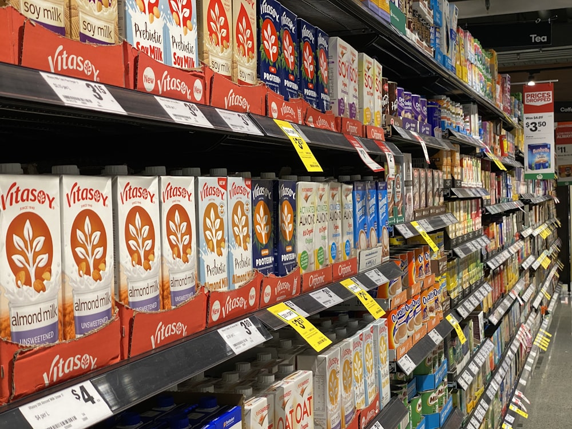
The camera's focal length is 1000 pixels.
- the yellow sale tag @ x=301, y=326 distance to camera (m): 1.69
